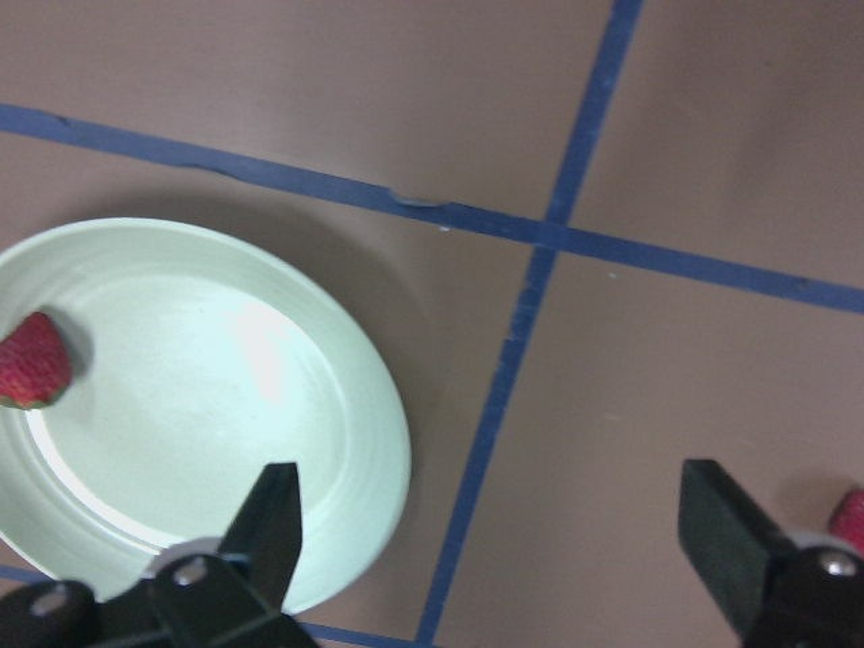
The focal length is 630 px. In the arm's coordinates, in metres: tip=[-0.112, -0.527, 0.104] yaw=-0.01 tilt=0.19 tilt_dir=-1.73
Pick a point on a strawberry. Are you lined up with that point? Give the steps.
Strawberry: at (34, 361)
Going straight down, the gripper lands at: (483, 316)
Offset right in the image: about -0.174 m
Offset up in the image: about -0.008 m
Image right, in the arm's axes = (cos(yaw), sin(yaw)) = (cos(-0.01), sin(-0.01)) = (1.000, -0.010)
Image up, in the arm's axes = (-sin(yaw), cos(yaw)) = (0.010, 1.000)
Move = offset right * image right + offset up * image up = -0.174 * (1.000, -0.010) + (-0.008) * (0.010, 1.000) = (-0.174, -0.006) m
Target = tip + move = (-0.112, -0.527) + (-0.174, -0.006) = (-0.286, -0.533) m
Distance to move = sqrt((-0.174)^2 + (-0.006)^2) = 0.174 m
Lined up (within 0.02 m)? 0.174 >= 0.02, so no
